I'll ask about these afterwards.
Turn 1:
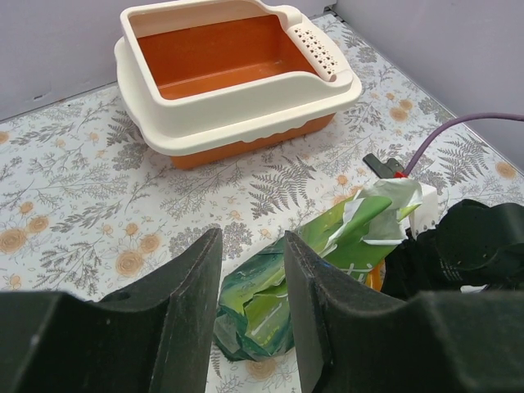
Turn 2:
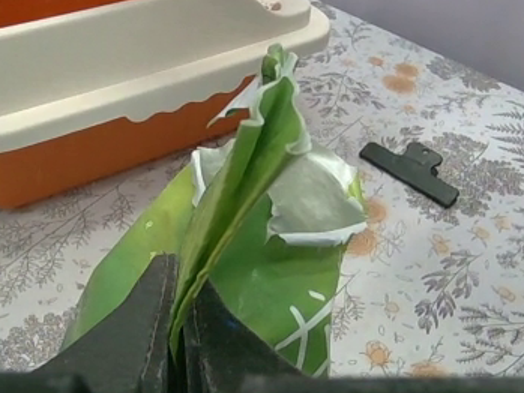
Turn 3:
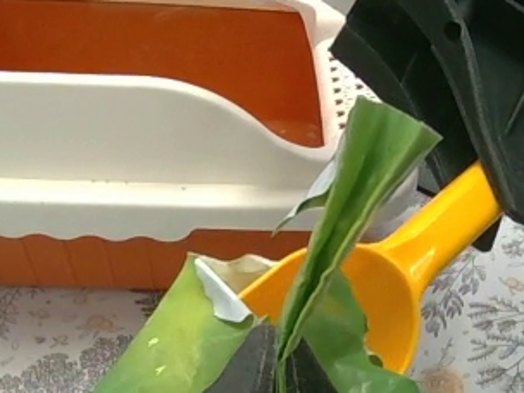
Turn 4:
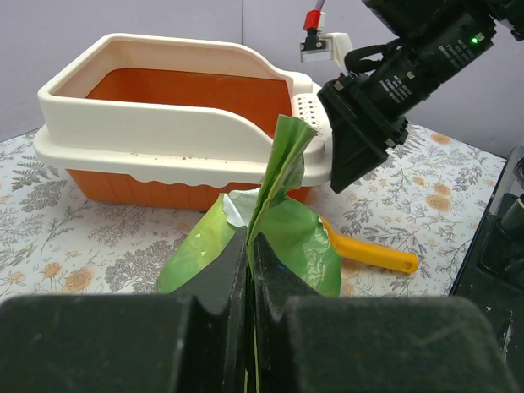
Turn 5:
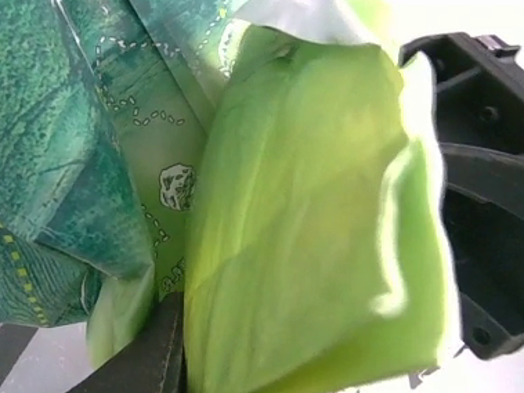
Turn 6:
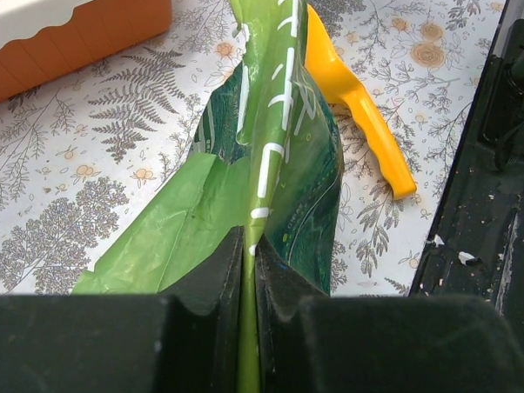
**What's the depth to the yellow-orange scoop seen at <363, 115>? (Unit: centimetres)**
Around 32.8 cm.

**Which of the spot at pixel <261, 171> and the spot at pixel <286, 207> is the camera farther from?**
The spot at pixel <286, 207> lies farther out.

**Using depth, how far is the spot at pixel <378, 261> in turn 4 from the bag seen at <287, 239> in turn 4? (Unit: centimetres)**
Around 27.0 cm, point to point.

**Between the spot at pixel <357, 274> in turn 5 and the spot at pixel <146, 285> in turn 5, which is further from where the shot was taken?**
The spot at pixel <146, 285> in turn 5 is more distant.

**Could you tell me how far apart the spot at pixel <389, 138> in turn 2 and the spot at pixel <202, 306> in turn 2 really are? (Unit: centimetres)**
Close to 56.1 cm.

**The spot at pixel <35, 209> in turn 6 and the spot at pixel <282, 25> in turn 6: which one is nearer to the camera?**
The spot at pixel <282, 25> in turn 6 is closer.

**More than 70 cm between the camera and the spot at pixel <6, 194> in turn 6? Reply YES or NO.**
NO

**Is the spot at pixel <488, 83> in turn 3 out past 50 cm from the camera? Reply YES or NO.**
NO

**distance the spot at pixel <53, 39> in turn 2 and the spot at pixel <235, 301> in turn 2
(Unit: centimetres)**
About 27.7 cm.

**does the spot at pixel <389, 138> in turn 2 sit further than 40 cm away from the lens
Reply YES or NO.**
YES

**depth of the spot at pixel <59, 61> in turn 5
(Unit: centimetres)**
Depth: 9.6 cm.

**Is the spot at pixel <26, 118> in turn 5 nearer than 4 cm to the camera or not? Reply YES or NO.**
NO

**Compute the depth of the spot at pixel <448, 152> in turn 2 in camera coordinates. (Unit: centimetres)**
Its depth is about 64.0 cm.

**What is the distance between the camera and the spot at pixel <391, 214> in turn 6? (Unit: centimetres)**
32.4 cm from the camera.

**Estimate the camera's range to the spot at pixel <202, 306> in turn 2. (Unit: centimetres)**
About 10.6 cm from the camera.

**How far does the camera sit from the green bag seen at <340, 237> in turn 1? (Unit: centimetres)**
Around 23.2 cm.

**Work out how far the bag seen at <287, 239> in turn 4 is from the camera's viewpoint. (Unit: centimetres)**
Roughly 18.5 cm.

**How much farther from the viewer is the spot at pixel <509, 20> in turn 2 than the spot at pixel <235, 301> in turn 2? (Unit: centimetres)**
That's about 57.7 cm.

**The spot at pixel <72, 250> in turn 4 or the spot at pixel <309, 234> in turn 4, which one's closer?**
Looks like the spot at pixel <309, 234> in turn 4.

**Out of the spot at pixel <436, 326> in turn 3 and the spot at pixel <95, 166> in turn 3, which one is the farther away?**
Probably the spot at pixel <436, 326> in turn 3.

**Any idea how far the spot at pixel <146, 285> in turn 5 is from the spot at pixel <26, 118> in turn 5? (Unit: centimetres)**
Straight line: 4.0 cm.

